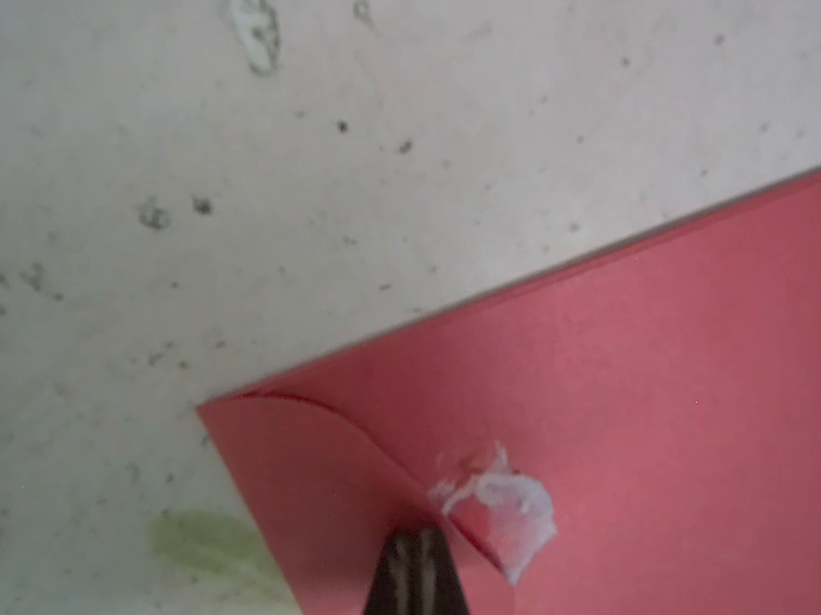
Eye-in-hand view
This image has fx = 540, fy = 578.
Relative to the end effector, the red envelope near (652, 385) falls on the right.
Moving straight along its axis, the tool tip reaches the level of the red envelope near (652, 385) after 11 millimetres.
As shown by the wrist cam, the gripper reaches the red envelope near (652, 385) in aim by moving up.
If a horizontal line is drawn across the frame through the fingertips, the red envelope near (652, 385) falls above it.
